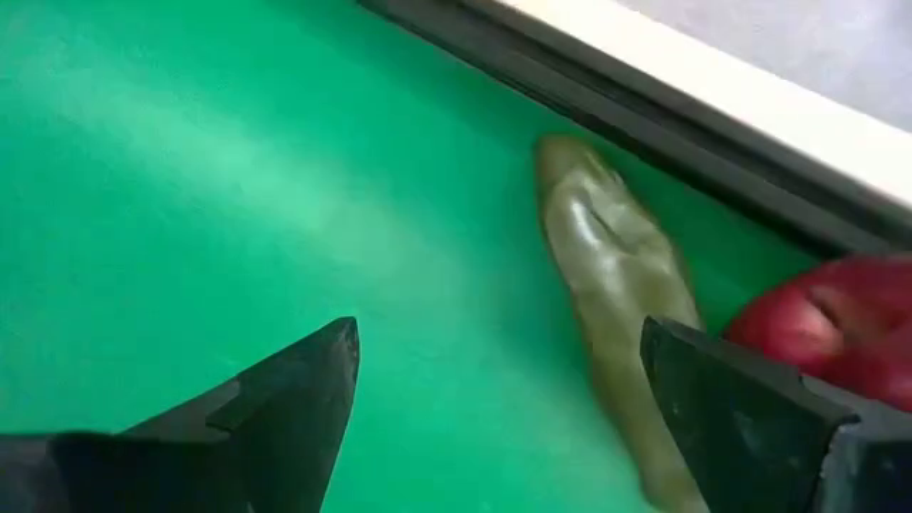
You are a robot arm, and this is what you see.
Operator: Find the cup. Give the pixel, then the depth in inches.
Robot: cup not visible
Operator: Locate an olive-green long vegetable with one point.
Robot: (610, 280)
